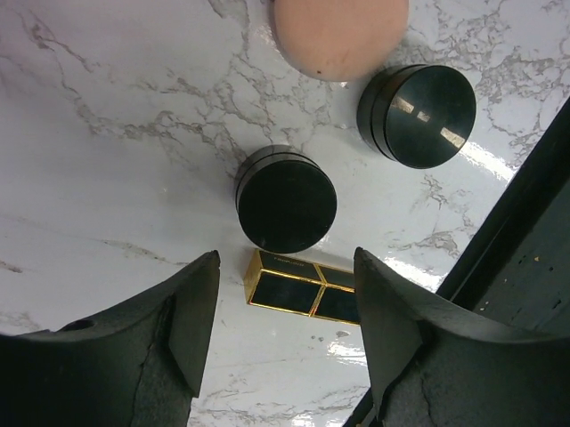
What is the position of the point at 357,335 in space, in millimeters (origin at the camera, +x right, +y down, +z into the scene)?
(46, 82, 237)

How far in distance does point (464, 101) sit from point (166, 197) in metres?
0.147

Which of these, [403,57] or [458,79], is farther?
[403,57]

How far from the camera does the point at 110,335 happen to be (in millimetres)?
64

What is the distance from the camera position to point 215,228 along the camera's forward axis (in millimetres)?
187

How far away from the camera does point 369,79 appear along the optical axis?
17.3 cm

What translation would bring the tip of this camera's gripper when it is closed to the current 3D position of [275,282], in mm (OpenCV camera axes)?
(-6, 16, 32)

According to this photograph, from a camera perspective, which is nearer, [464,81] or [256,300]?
[464,81]

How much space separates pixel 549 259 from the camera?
24.2 cm

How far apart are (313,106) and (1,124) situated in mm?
140

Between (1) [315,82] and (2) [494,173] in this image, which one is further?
(2) [494,173]

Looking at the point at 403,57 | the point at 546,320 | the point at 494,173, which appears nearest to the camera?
the point at 403,57

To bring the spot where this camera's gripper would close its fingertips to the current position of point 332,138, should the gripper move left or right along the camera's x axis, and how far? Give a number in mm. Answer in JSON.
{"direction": "right", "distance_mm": 24}

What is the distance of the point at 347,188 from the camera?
19.4cm

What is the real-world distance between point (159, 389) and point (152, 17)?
143 millimetres

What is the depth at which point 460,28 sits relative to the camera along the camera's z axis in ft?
0.567

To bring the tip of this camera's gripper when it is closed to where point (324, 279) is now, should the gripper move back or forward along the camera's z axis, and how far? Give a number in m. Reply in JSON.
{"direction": "forward", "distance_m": 0.042}

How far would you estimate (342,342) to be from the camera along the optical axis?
0.236 meters

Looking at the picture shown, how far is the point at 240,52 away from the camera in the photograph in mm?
158

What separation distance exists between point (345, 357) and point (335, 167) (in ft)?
0.449

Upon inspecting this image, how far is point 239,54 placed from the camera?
0.158m

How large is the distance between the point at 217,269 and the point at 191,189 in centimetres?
5.1

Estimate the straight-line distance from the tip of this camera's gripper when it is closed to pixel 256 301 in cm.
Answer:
4.6

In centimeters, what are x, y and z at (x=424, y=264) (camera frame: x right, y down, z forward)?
(8.7, 3.2, 22.5)

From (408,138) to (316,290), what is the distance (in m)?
0.090

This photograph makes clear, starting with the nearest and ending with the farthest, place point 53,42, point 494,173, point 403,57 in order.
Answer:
point 53,42, point 403,57, point 494,173

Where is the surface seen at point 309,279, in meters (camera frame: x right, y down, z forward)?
(0.010, 0.034, 0.186)
